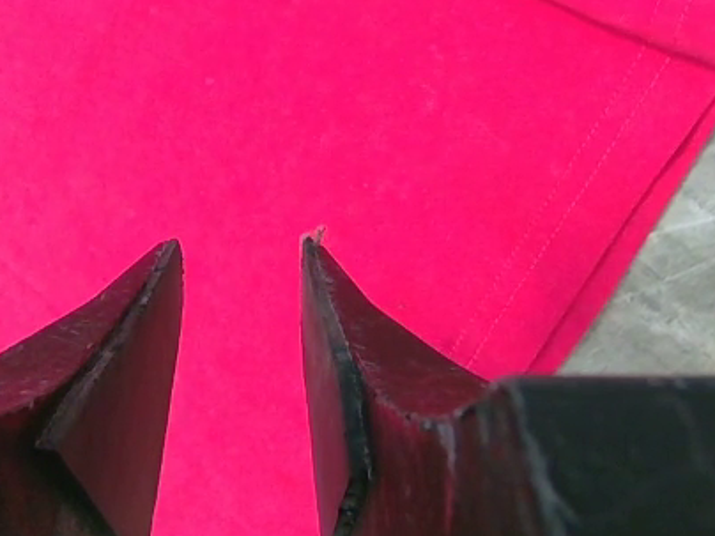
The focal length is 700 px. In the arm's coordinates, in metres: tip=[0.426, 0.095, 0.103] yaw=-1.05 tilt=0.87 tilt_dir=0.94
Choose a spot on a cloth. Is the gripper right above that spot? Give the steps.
Cloth: at (34, 16)
Going straight down, the gripper lands at: (365, 204)
Gap right in the picture ≈ -0.139 m
Gap up in the picture ≈ 0.067 m
Picture right, in the arm's axes = (cos(yaw), sin(yaw)) = (cos(-1.05), sin(-1.05)) = (0.498, -0.867)
Picture up, in the arm's axes = (-sin(yaw), cos(yaw)) = (0.867, 0.498)
Move = gap right · picture right + gap up · picture up = -0.139 · (0.498, -0.867) + 0.067 · (0.867, 0.498) = (-0.011, 0.154) m
Target = tip + move = (0.426, 0.095) + (-0.011, 0.154) = (0.415, 0.249) m
Distance to move = √((-0.011)² + 0.154²) = 0.154 m
Lined up (within 0.02 m)? 0.154 ≥ 0.02, so no
